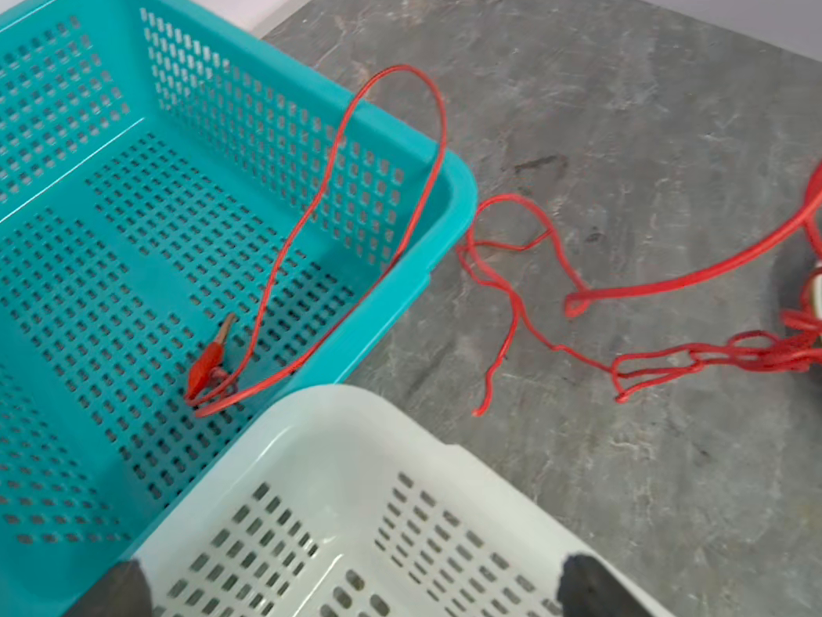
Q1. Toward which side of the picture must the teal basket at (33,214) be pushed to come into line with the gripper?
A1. right

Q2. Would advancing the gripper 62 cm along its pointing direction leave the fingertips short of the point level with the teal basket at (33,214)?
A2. no

